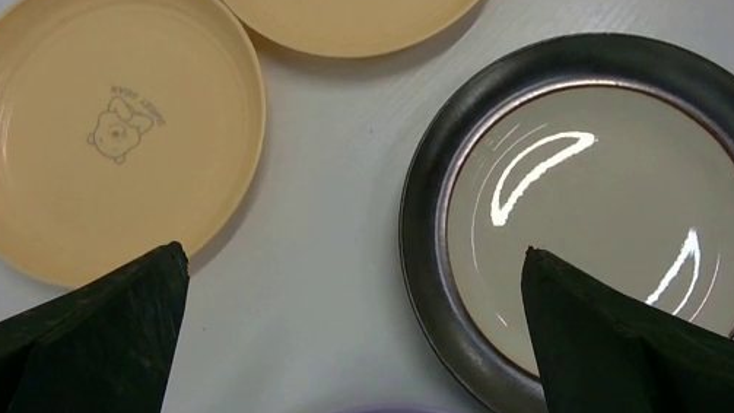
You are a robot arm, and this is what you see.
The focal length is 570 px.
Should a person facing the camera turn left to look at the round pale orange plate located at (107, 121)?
no
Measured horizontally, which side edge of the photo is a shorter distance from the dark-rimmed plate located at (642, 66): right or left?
right
